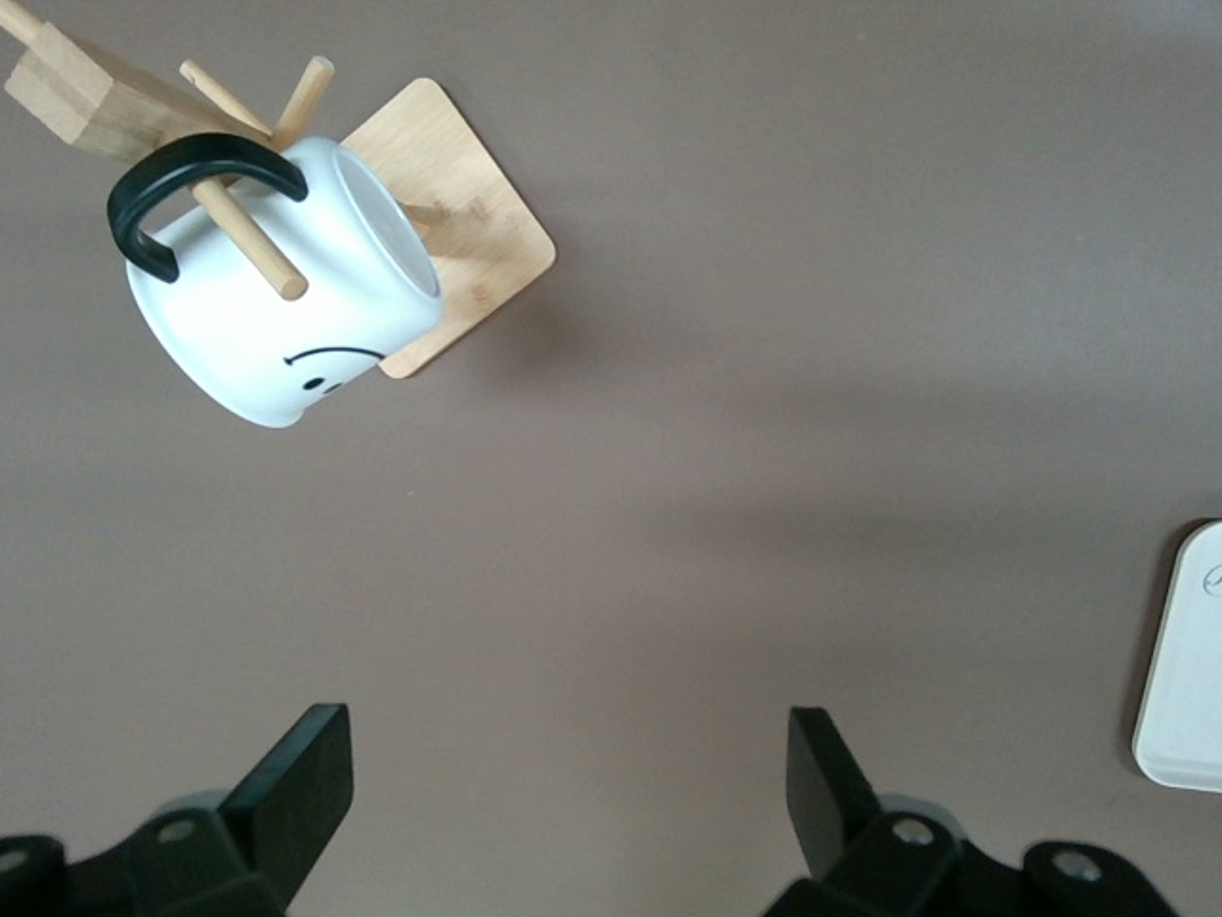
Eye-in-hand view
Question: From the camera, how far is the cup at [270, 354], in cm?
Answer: The distance between the lens and the cup at [270, 354] is 27.5 centimetres.

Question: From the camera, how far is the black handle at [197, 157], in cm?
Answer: The distance between the lens and the black handle at [197, 157] is 23.8 centimetres.

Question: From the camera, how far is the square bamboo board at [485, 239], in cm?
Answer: The distance between the lens and the square bamboo board at [485, 239] is 53.8 centimetres.

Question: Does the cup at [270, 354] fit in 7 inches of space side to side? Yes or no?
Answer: Yes

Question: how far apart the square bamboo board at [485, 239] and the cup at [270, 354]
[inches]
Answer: The distance separating the square bamboo board at [485, 239] and the cup at [270, 354] is roughly 11.5 inches.

